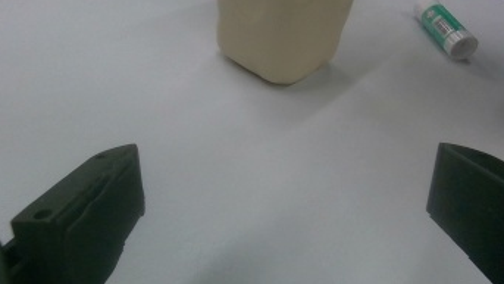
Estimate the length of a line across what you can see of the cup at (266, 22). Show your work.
True span ~ 9.4 cm
Edge pixels: (218, 22), (344, 22)
Span in pixels = 344 - 218 = 126 px
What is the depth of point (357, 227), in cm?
16.7
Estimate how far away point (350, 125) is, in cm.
22.3
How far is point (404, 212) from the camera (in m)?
0.177
